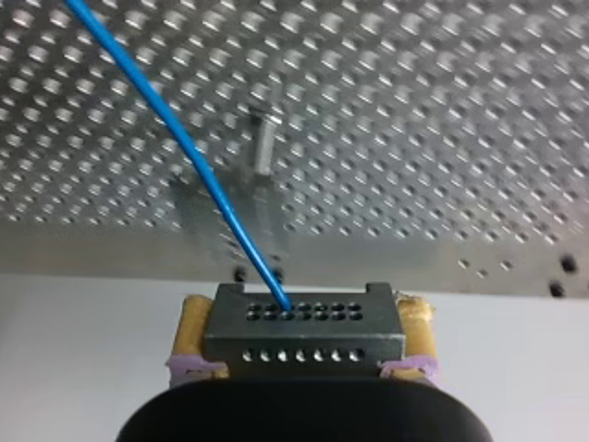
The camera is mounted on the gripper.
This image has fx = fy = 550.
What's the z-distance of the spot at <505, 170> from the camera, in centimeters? about 35.2 cm
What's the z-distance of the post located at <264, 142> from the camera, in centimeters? about 33.4 cm
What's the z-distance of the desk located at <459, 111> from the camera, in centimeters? about 32.5 cm
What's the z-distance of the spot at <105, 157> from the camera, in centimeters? about 36.9 cm
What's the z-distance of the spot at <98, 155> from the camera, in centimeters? about 37.2 cm
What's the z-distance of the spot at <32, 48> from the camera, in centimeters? about 31.6 cm
